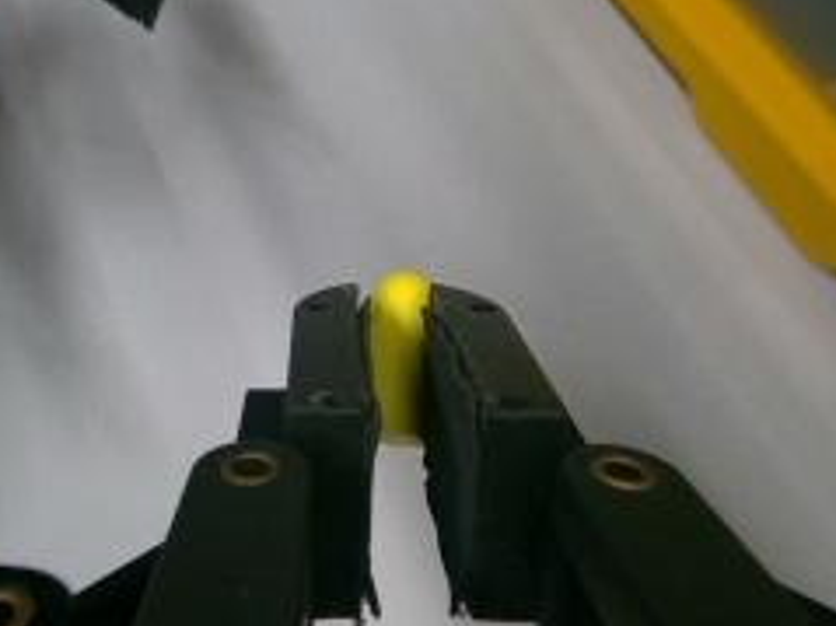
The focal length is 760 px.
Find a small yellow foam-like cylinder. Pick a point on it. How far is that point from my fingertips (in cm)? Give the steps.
Where the fingertips would meet: at (377, 334), depth ≈ 11.2 cm
Small yellow foam-like cylinder: at (404, 295), depth ≈ 9.1 cm
Ahead = object depth − fingertip depth = 9.1 − 11.2 = -2.1 cm
Right of the fingertips ≈ 0.2 cm
Down from the fingertips ≈ -0.6 cm
Straight-line distance = √(ahead² + right² + down²) = √((-2.1)² + 0.2² + (-0.6)²) = 2.2 cm
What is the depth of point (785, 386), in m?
0.181
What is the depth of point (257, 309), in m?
0.210
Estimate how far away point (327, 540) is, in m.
0.075
